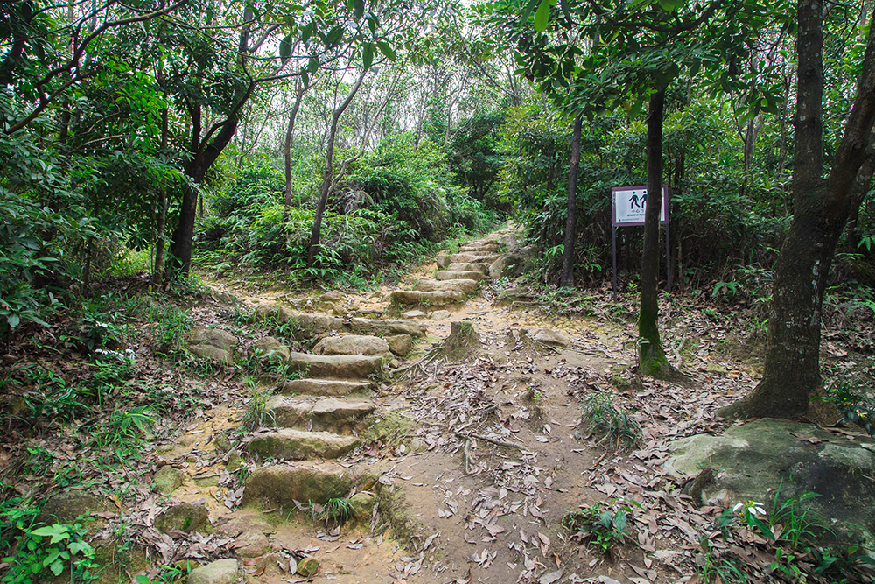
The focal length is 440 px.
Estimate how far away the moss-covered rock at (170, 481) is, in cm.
340.0
